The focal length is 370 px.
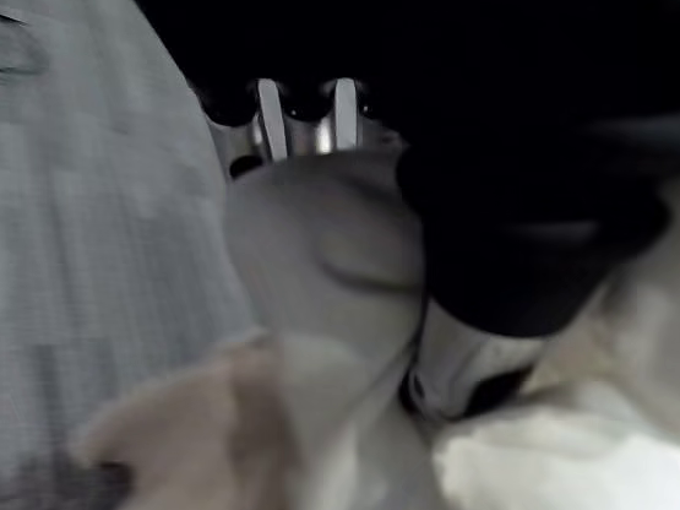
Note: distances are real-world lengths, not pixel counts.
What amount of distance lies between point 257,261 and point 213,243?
63.0 cm

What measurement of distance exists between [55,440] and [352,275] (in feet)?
1.742

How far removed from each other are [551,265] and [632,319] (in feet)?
0.120

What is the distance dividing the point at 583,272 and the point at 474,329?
23 millimetres

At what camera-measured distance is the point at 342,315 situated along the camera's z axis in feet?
0.301

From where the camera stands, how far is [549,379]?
0.296ft

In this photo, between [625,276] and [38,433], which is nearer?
[625,276]

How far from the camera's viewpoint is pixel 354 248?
8.9cm

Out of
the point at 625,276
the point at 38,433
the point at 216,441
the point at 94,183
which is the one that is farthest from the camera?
the point at 94,183

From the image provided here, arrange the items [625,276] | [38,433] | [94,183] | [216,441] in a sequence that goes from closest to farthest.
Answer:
[625,276] → [216,441] → [38,433] → [94,183]

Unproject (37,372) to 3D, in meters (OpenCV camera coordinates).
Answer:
(-0.380, 0.147, 0.456)

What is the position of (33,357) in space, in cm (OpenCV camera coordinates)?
(-38.9, 13.0, 46.1)

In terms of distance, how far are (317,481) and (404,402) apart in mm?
30

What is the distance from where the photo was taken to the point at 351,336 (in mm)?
92

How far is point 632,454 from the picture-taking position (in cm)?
8.2

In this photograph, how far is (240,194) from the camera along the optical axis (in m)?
0.102

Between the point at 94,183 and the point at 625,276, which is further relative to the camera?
the point at 94,183

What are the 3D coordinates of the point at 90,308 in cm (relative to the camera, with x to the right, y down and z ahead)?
(-35.7, 7.6, 52.2)

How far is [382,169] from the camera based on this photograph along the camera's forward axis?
0.297ft

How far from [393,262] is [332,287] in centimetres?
1.7

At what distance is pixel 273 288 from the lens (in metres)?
0.096

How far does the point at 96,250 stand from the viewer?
0.568m

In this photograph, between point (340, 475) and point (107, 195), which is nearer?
point (340, 475)
